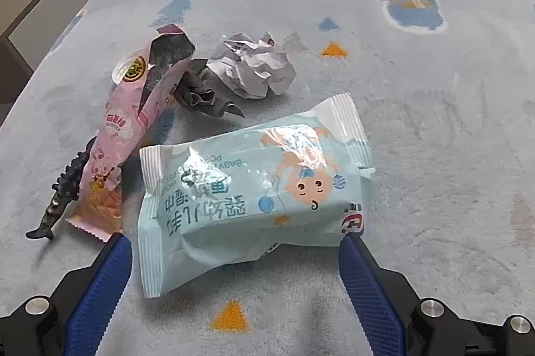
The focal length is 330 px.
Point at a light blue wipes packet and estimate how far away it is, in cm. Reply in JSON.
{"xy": [255, 192], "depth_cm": 12.5}
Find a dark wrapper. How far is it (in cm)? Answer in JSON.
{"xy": [201, 97], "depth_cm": 18.3}
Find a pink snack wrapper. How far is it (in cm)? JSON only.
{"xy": [125, 143], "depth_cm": 15.8}
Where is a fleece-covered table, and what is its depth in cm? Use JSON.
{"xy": [451, 116], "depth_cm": 16.3}
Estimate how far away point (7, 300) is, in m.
0.158
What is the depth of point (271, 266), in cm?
14.4
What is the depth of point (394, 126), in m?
0.168
